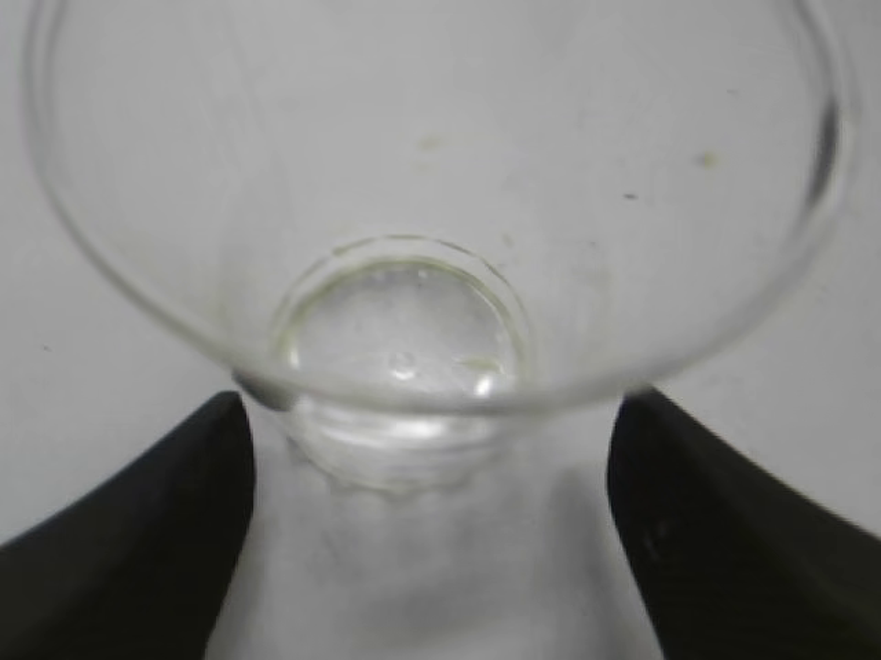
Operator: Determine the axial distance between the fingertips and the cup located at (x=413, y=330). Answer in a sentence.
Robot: The cup located at (x=413, y=330) is 0.034 metres ahead.
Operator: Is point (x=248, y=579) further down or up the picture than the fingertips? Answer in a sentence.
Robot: Point (x=248, y=579) is further down in the picture.
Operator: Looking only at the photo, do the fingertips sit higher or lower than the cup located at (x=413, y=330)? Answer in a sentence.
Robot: The fingertips are lower in the photo.
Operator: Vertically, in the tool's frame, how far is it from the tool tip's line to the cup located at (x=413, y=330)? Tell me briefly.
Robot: About 0.006 metres up.
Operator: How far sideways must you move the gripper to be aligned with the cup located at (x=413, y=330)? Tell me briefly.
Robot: Approximately 0.005 metres left.
